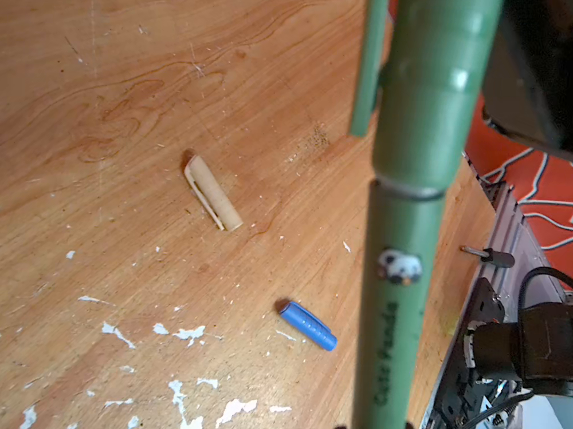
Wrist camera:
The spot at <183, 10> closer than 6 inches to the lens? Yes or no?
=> No
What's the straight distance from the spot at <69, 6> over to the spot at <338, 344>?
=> 12.1 inches
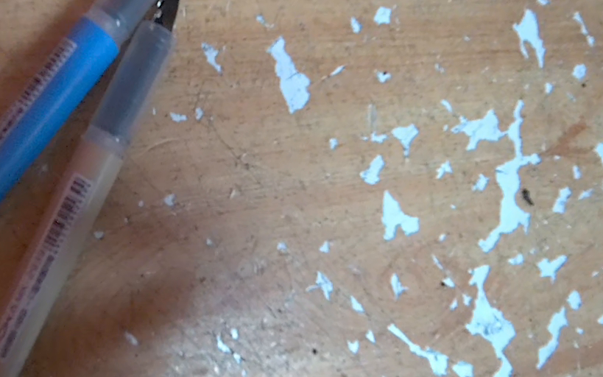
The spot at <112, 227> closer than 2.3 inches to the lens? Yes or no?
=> No
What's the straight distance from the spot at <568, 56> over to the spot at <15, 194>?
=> 7.7 inches
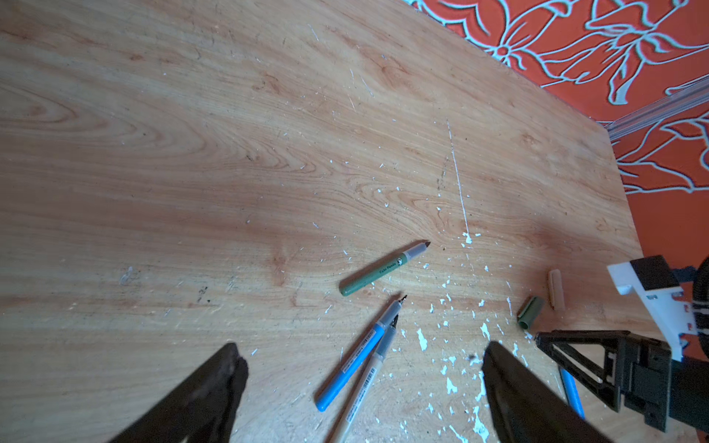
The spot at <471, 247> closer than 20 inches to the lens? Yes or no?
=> Yes
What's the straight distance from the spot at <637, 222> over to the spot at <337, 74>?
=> 32.7 inches
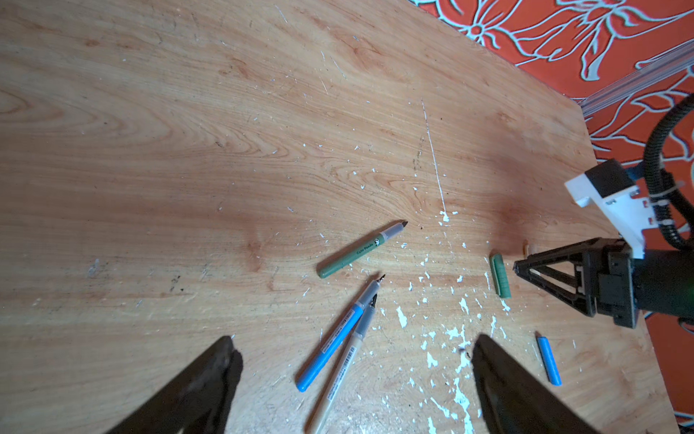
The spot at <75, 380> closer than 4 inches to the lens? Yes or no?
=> No
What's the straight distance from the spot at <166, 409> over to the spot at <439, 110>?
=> 16.5 inches
